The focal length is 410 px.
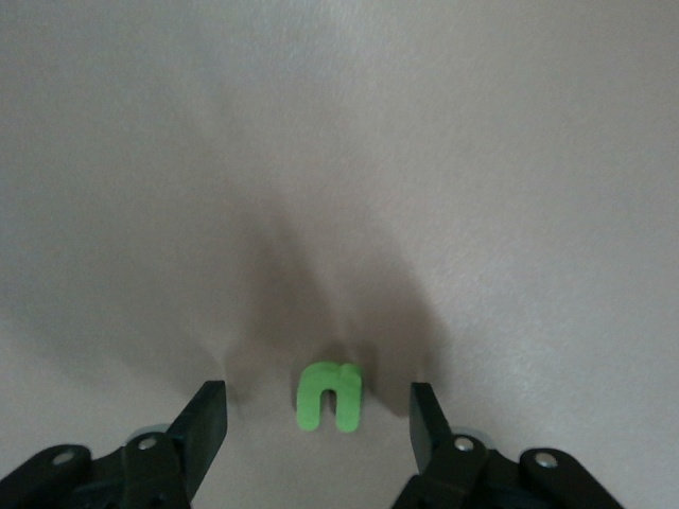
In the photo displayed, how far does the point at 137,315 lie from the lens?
15.0 cm

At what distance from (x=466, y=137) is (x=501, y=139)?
12 mm

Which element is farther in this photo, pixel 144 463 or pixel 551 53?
pixel 551 53

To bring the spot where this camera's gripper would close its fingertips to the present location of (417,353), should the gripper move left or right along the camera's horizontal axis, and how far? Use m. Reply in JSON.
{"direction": "right", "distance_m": 0.038}

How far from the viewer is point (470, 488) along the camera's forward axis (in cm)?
8.9

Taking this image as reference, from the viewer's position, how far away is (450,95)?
137mm

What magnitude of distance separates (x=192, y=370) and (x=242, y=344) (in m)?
0.022

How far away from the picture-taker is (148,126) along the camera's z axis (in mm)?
139

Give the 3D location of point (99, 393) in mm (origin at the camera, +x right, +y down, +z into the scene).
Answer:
(-93, 52, 156)

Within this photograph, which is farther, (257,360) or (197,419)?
(257,360)

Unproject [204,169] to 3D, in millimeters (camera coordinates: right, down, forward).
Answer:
(-48, -31, 141)

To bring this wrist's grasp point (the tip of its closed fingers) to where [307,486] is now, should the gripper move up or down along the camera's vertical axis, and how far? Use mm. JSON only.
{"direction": "down", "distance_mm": 28}

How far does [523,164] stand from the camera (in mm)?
141

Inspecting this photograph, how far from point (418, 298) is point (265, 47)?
0.329 ft

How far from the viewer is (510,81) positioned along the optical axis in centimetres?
13.6

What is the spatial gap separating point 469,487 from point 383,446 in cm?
7.5

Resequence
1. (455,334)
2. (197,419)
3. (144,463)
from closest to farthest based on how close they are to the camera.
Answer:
(144,463)
(197,419)
(455,334)

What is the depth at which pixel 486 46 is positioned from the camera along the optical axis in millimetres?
135

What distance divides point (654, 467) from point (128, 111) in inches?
9.27

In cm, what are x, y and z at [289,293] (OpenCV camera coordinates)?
(-1.9, 1.2, 14.9)

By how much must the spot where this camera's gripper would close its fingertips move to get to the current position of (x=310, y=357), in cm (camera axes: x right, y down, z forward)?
(-0.2, -2.5, -1.1)

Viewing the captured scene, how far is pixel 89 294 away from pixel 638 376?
20.6cm

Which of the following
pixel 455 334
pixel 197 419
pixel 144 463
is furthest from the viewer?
pixel 455 334

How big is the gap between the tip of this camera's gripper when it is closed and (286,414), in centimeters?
1.4

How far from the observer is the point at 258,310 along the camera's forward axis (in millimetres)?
150

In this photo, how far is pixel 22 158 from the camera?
0.141 m
